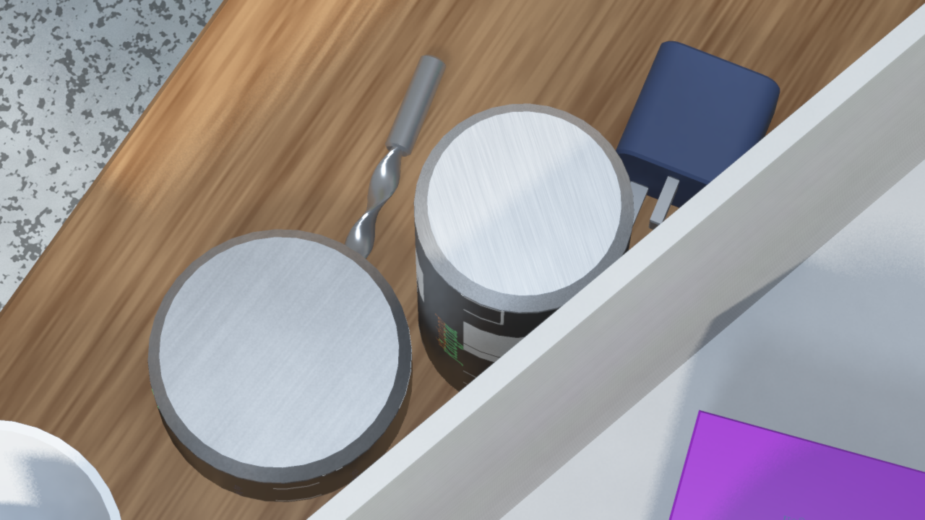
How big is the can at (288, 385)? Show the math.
Physical size ≈ 8.8 cm
Edges: (242, 235), (322, 494)
Size in pixels = √((322 − 242)² + (494 − 235)²) = 271 px
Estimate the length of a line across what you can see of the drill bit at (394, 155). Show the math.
Physical size ≈ 7.3 cm
Edges: (355, 251), (435, 56)
Size in pixels = √((435 − 355)² + (251 − 56)²) = 211 px
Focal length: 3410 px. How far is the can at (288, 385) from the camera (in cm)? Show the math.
Distance = focal length × physical size / size in pixels = 3410 × 8.8 / 271 = 110.7 cm
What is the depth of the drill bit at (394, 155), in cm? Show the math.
Distance = focal length × physical size / size in pixels = 3410 × 7.3 / 211 = 118.0 cm
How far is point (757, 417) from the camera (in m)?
1.122
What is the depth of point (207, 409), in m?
1.089
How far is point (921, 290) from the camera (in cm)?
113.5
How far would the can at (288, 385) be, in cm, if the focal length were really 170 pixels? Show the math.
Distance = focal length × physical size / size in pixels = 170 × 8.8 / 271 = 5.5 cm
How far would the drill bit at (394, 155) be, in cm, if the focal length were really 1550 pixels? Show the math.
Distance = focal length × physical size / size in pixels = 1550 × 7.3 / 211 = 53.6 cm
